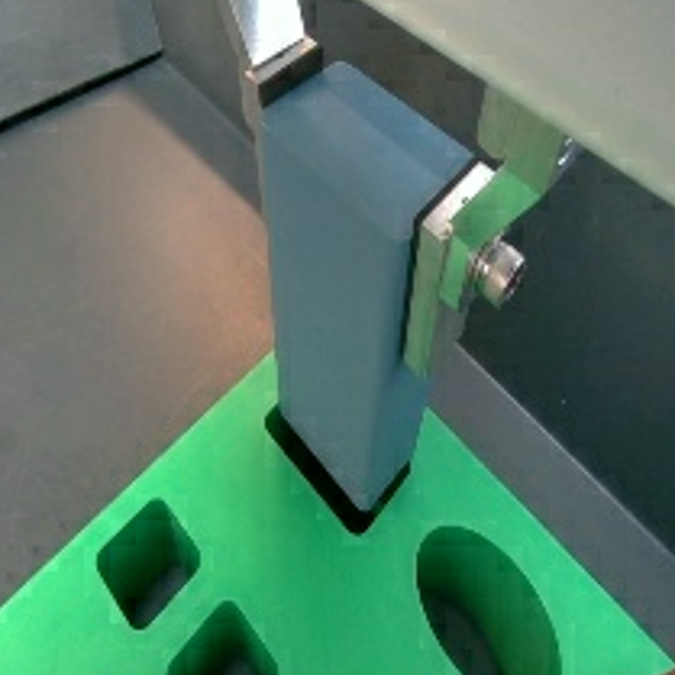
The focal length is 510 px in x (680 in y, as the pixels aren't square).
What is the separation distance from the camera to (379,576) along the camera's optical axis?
175 mm

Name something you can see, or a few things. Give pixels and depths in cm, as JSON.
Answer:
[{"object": "tall slate-blue rectangular block", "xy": [350, 259], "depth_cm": 12.4}]

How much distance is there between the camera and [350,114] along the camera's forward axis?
0.13 metres

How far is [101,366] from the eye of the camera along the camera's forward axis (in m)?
0.26

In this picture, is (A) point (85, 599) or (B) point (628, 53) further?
(A) point (85, 599)

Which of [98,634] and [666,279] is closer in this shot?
[98,634]

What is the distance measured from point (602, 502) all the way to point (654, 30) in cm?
23.7

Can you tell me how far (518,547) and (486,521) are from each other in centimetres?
1.3

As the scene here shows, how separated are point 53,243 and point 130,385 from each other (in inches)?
3.80

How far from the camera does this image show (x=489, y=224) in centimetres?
10.6

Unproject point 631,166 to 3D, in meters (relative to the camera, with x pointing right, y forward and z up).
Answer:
(0.040, 0.070, 0.018)

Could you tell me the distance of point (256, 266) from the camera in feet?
1.01

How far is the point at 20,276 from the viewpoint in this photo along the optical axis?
28.5 cm

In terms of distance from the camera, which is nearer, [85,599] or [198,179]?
[85,599]

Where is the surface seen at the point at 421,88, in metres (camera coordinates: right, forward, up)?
(0.045, 0.276, 0.101)

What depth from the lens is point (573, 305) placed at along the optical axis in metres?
0.25

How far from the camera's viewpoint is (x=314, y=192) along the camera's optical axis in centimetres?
12.2

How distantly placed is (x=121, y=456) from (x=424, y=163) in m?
0.19
